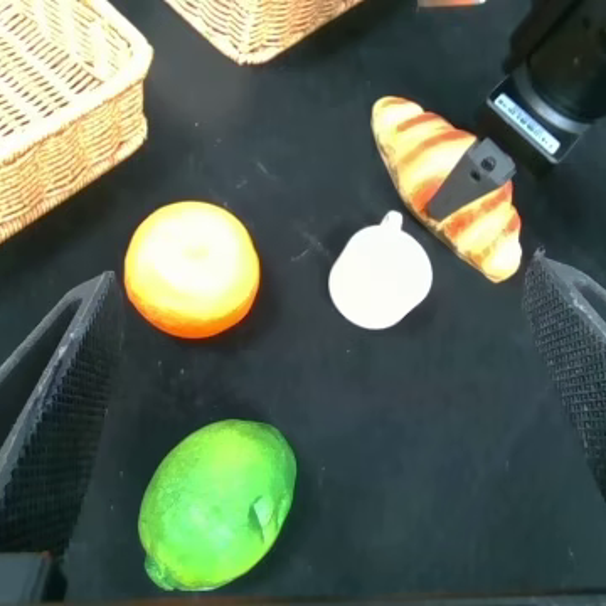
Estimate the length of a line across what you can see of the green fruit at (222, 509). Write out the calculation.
Actual size ≈ 6.0 cm
Edges: (153, 475), (275, 536)
Size in pixels = √((275 - 153)² + (536 - 475)²) = 136 px
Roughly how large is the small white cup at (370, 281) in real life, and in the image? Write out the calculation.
Actual size ≈ 6.1 cm
Edges: (336, 304), (422, 248)
Size in pixels = √((422 - 336)² + (304 - 248)²) = 103 px
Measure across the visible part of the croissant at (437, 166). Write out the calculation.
Actual size ≈ 15.5 cm
Edges: (385, 98), (516, 271)
Size in pixels = √((516 - 385)² + (271 - 98)²) = 217 px
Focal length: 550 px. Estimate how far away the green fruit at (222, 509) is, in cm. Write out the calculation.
Depth = focal length × actual size / size in pixels = 550 × 6.0 / 136 = 24.3 cm
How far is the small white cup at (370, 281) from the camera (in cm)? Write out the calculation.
Depth = focal length × actual size / size in pixels = 550 × 6.1 / 103 = 32.6 cm
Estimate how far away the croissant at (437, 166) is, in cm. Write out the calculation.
Depth = focal length × actual size / size in pixels = 550 × 15.5 / 217 = 39.3 cm
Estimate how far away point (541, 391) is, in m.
0.35
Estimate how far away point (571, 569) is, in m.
0.30
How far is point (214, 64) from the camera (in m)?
0.41
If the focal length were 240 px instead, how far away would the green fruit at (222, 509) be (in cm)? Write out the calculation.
Depth = focal length × actual size / size in pixels = 240 × 6.0 / 136 = 10.6 cm
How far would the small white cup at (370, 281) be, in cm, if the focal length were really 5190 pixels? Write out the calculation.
Depth = focal length × actual size / size in pixels = 5190 × 6.1 / 103 = 307.4 cm
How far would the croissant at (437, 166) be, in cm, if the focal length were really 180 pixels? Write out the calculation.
Depth = focal length × actual size / size in pixels = 180 × 15.5 / 217 = 12.9 cm
